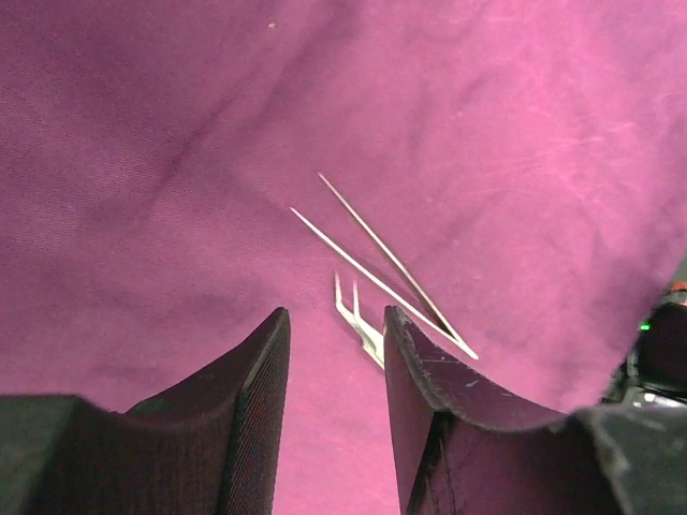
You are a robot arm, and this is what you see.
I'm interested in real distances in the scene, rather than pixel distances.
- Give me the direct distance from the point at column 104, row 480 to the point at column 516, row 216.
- ~24.1 cm
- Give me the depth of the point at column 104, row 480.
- ~3.7 cm
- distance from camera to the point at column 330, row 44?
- ~16.9 cm
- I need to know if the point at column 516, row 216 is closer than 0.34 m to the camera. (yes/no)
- yes
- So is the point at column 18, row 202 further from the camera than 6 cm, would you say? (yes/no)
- yes
